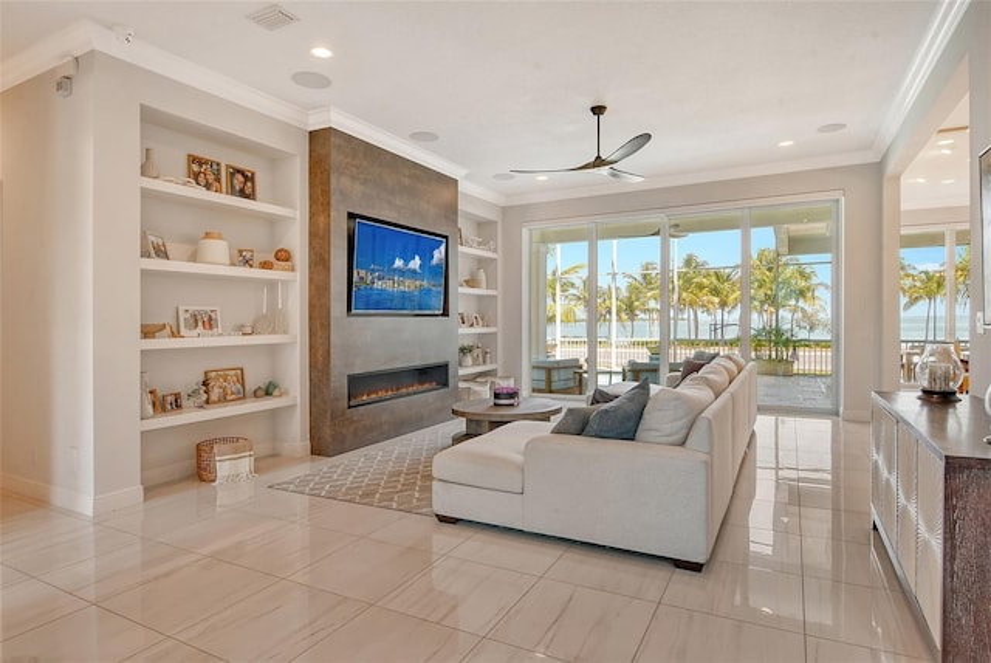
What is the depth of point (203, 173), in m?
4.480
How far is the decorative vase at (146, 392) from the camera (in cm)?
388.9
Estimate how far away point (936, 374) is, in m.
2.803
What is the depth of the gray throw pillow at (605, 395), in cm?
396.7
